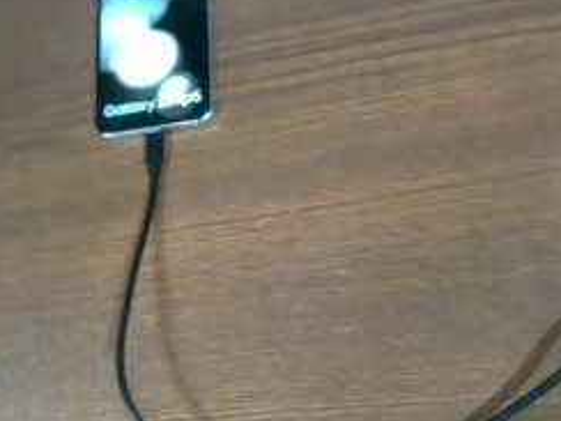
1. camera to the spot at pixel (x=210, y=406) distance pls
37.6 centimetres
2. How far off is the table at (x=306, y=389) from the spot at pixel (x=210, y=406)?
5.1 centimetres
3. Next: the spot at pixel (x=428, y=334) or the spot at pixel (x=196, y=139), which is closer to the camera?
the spot at pixel (x=428, y=334)
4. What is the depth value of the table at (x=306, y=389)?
36.5 centimetres
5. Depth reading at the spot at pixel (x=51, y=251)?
42.3 centimetres
